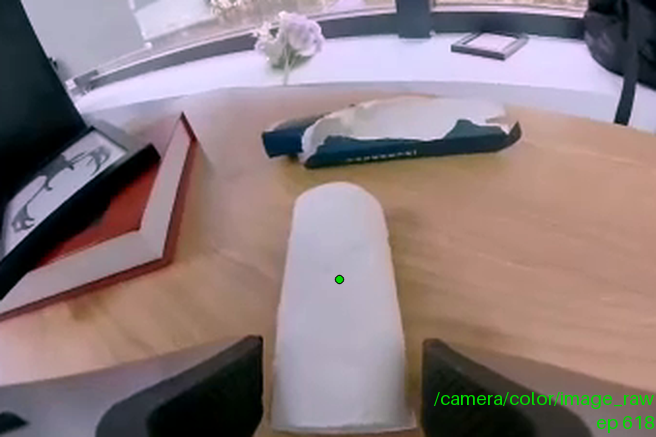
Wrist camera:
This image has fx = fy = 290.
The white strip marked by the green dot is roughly 1.7 inches across.
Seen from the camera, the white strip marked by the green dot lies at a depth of 3.8 inches.
